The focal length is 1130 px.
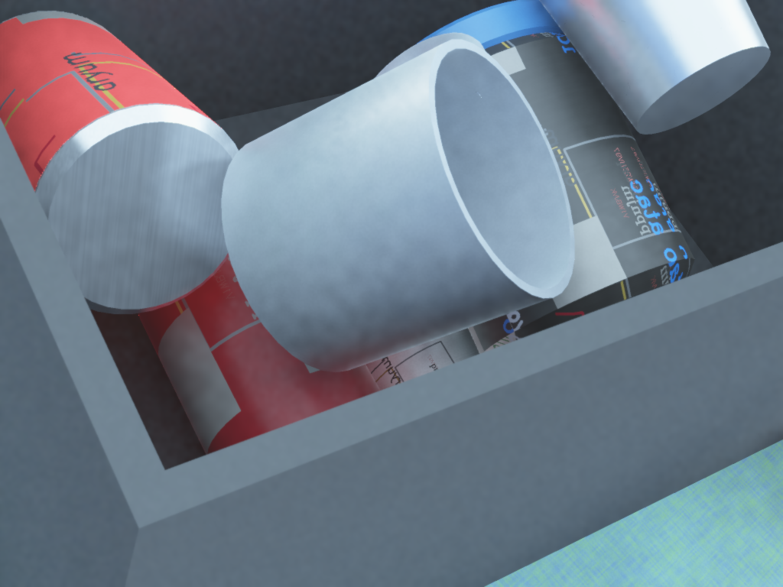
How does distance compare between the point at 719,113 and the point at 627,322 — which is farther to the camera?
the point at 719,113

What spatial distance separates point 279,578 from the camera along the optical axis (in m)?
0.274

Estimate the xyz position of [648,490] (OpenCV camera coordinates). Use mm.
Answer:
(103, 79, 454)

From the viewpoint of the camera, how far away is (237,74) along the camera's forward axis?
0.522 meters

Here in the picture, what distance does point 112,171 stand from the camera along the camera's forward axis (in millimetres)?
347

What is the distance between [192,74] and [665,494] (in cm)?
27.8

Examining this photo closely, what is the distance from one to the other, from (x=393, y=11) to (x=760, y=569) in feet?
1.000

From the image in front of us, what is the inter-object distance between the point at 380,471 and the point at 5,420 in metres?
0.106

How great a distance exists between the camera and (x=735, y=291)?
0.267 meters

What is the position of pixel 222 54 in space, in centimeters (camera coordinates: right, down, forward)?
(-7.5, -10.7, 50.5)

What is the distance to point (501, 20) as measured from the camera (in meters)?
0.414

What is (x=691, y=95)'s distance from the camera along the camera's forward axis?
392mm

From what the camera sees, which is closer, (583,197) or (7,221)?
(7,221)

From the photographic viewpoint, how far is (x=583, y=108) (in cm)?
40.8

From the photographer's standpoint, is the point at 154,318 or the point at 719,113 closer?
the point at 154,318

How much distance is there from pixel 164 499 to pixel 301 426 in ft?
0.098

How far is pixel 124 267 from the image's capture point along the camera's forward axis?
365mm
